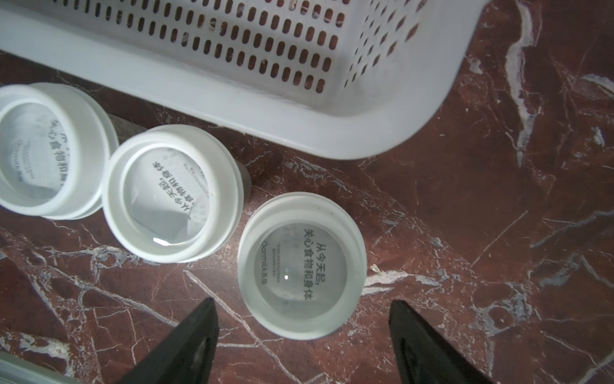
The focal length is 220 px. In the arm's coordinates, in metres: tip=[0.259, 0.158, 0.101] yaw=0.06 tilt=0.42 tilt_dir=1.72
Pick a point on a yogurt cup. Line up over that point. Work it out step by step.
Yogurt cup: pixel (301, 245)
Going straight down, the gripper lands at: (304, 282)
Offset right in the image ≈ -0.002 m
Offset up in the image ≈ 0.020 m
Image right, in the arm's axes = (cos(yaw), sin(yaw)) = (cos(0.06), sin(0.06)) = (0.998, 0.060)
Image up, in the arm's axes = (-sin(yaw), cos(yaw)) = (-0.060, 0.998)
Move = offset right · image right + offset up · image up = -0.002 · (0.998, 0.060) + 0.020 · (-0.060, 0.998) = (-0.003, 0.020) m
Goal = tip + move = (0.259, 0.158) + (-0.003, 0.020) = (0.256, 0.178) m
Distance to move = √((-0.003)² + 0.020²) = 0.02022 m
Lined up before moving (within 0.02 m)? 0.02022 ≥ 0.02, so no
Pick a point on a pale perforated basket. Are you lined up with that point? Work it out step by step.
Pale perforated basket: pixel (329, 77)
Going straight down, the gripper lands at: (304, 282)
Offset right in the image ≈ 0.017 m
Offset up in the image ≈ 0.128 m
Image right, in the arm's axes = (cos(yaw), sin(yaw)) = (cos(0.06), sin(0.06)) = (0.998, 0.060)
Image up, in the arm's axes = (-sin(yaw), cos(yaw)) = (-0.060, 0.998)
Move = offset right · image right + offset up · image up = 0.017 · (0.998, 0.060) + 0.128 · (-0.060, 0.998) = (0.009, 0.129) m
Goal = tip + move = (0.259, 0.158) + (0.009, 0.129) = (0.268, 0.287) m
Distance to move = √(0.009² + 0.129²) = 0.129 m
Lined up (within 0.02 m)? 0.129 ≥ 0.02, so no
